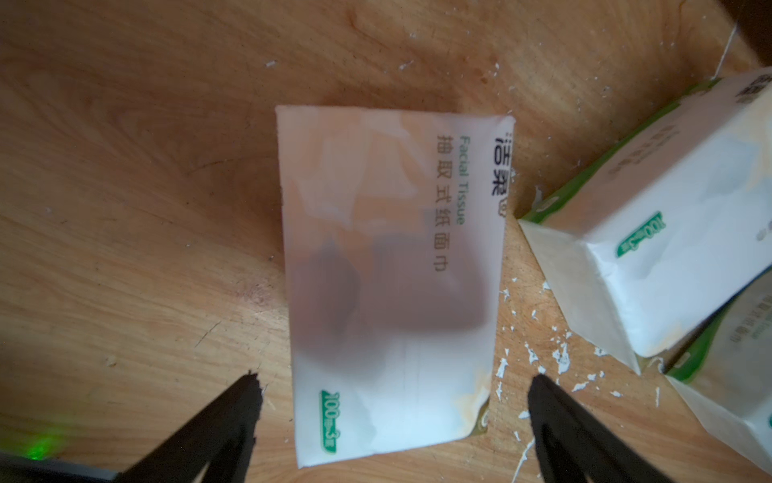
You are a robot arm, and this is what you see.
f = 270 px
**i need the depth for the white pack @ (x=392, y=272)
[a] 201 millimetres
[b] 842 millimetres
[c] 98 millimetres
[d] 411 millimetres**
c

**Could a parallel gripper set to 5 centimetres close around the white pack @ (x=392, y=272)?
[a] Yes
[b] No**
b

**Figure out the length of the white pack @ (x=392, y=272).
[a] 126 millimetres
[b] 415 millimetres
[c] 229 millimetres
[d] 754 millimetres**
a

